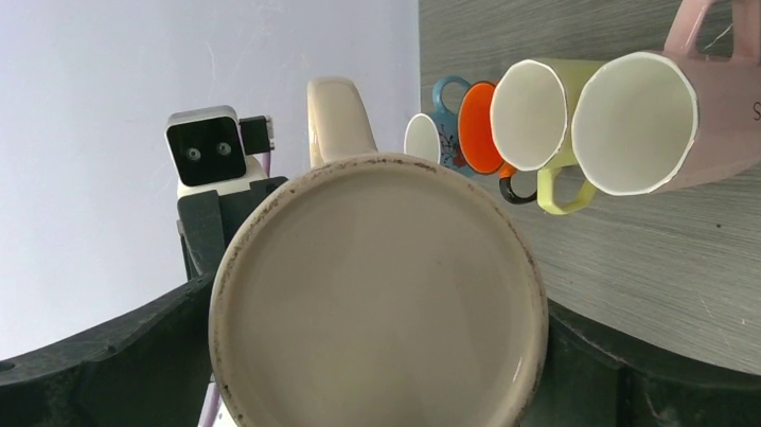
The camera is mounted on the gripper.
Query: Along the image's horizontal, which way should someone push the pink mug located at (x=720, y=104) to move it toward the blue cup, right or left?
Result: left
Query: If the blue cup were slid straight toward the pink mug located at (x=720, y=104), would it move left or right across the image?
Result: right
